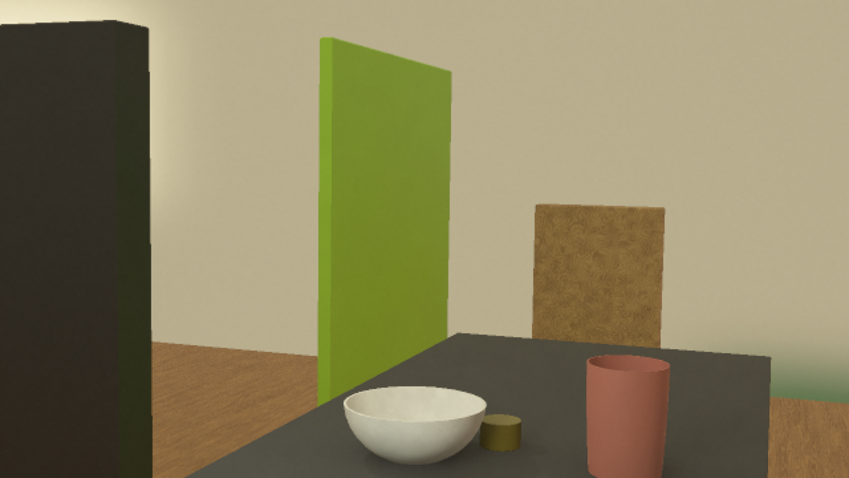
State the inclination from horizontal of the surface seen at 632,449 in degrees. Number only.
87

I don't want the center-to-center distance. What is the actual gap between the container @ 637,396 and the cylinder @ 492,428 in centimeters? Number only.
9.2

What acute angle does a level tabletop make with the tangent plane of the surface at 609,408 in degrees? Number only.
88

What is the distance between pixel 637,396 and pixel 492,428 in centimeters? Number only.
19.2

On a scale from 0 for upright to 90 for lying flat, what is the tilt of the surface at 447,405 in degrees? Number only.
21

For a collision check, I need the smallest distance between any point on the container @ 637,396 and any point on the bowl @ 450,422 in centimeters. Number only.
11.1

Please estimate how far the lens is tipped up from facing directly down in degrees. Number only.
85

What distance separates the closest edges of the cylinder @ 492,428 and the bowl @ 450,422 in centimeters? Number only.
1.2

